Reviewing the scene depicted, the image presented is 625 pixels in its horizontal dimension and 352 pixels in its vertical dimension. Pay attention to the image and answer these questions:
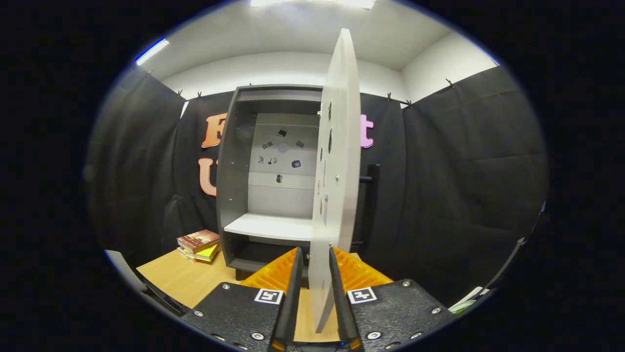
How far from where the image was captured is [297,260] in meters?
0.110

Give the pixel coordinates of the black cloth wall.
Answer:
[464, 185]

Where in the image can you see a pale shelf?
[268,228]

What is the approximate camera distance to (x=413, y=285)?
5.6 cm

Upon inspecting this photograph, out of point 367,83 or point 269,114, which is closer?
point 269,114

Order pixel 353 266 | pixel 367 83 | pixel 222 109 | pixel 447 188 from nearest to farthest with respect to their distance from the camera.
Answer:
pixel 353 266, pixel 447 188, pixel 222 109, pixel 367 83

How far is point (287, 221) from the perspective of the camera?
0.676 metres

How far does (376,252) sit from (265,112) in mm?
1205

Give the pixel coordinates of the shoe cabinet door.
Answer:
[337,171]

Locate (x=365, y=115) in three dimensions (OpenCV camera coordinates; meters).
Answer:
(0.327, -0.516, 0.959)

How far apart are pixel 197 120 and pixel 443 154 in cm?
170.2

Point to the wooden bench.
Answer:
[180, 278]

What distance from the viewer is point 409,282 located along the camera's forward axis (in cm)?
6.0

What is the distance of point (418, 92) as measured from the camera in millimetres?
976

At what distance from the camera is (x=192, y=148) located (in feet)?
2.811

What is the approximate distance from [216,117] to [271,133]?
0.520 m

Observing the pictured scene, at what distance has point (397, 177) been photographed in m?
0.951

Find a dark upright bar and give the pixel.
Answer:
[374, 196]

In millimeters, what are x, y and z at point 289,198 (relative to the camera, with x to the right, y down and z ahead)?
(-132, 90, 763)

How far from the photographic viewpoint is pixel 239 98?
0.482 m

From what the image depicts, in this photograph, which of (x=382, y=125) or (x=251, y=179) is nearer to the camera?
(x=251, y=179)

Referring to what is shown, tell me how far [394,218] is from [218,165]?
3.386 ft
